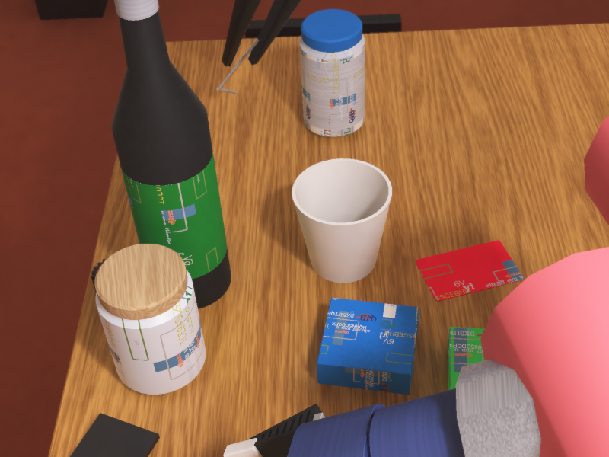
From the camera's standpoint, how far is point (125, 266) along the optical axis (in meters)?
0.703

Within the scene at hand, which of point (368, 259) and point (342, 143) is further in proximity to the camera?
point (342, 143)

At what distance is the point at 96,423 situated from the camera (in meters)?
0.723

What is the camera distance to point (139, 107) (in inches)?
26.53

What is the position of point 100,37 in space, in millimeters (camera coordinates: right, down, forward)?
(-582, -545, 2576)

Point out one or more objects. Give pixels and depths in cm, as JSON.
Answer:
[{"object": "box", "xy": [368, 346], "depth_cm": 73.9}, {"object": "jar", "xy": [150, 318], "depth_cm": 68.3}, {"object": "card", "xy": [468, 270], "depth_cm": 83.1}, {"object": "cup", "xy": [342, 202], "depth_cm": 84.7}]

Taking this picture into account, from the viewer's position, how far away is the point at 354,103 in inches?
37.59

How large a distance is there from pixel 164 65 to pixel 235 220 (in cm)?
25.8

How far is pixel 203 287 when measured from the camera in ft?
2.620

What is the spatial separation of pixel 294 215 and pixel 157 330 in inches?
9.87

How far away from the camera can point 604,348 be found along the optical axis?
1.274ft

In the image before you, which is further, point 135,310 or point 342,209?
point 342,209

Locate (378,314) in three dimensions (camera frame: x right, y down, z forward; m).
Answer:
(0.063, 0.073, 0.762)

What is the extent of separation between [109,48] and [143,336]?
1983 mm

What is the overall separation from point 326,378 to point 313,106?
33.3 cm

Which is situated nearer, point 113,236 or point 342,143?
point 113,236

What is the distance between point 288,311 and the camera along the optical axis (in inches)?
31.75

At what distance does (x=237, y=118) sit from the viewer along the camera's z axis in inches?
40.04
